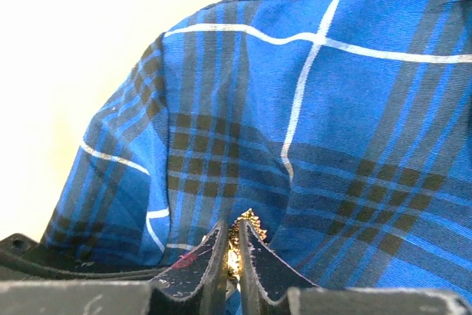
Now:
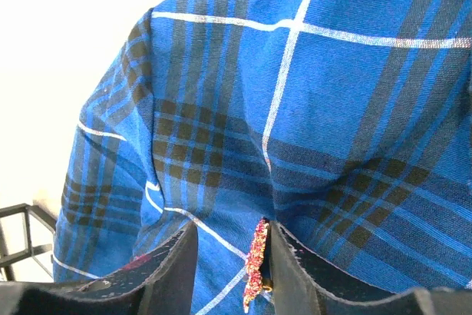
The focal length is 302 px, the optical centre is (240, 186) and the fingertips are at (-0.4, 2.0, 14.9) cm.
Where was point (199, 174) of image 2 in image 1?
[217, 186]
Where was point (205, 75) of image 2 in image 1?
[218, 85]
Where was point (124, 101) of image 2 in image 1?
[136, 117]
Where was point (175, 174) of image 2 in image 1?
[190, 190]
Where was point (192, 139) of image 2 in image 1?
[208, 151]
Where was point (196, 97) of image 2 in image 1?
[211, 108]
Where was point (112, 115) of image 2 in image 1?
[124, 133]
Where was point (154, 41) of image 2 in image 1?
[166, 56]
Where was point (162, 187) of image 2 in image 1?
[172, 209]
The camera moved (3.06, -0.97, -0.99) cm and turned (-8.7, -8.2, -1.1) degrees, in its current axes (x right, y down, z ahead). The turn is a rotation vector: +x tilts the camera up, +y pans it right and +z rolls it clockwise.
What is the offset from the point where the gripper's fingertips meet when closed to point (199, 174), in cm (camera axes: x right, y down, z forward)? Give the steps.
In image 1: (217, 186)
Lens distortion: small
With the camera's turn undone = (217, 186) rotated by (8.7, 8.2, 1.1) degrees = (261, 140)
Parallax in x = 261 - 199 = 62 px
Pixels from centre = 261 - 240 = 21 px
Depth = (focal length · move right - pixels from centre · move ahead) / parallax = (302 · 3.06 - 21 · (-0.99)) / 62 = (924.12 - (-20.79)) / 62 = 944.91 / 62 = 15.2 cm
Right of the camera = (x - centre x) · depth / focal length = (199 - 240) · 15.2 / 302 = -2.1 cm
Down from the camera = (y - centre y) · depth / focal length = (174 - 186) · 15.2 / 302 = -0.6 cm
Offset = (right, down, depth) - fingertips = (-2.1, -0.6, 15.2) - (-0.4, 2.0, 14.9) = (-1.7, -2.6, 0.3) cm
If I closed now, would that point be between the fingertips? no
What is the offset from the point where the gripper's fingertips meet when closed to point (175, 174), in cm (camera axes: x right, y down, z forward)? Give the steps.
In image 1: (190, 190)
Lens distortion: small
With the camera's turn undone = (190, 190) rotated by (8.7, 8.2, 1.1) degrees = (234, 144)
Parallax in x = 234 - 175 = 59 px
Pixels from centre = 234 - 240 = -6 px
Depth = (focal length · move right - pixels from centre · move ahead) / parallax = (302 · 3.06 - (-6) · (-0.99)) / 59 = (924.12 - 5.94) / 59 = 918.18 / 59 = 15.6 cm
Right of the camera = (x - centre x) · depth / focal length = (175 - 240) · 15.6 / 302 = -3.4 cm
Down from the camera = (y - centre y) · depth / focal length = (174 - 186) · 15.6 / 302 = -0.6 cm
Offset = (right, down, depth) - fingertips = (-3.4, -0.6, 15.6) - (-0.4, 2.0, 14.9) = (-3.0, -2.6, 0.7) cm
If I closed now, would that point be between the fingertips? no
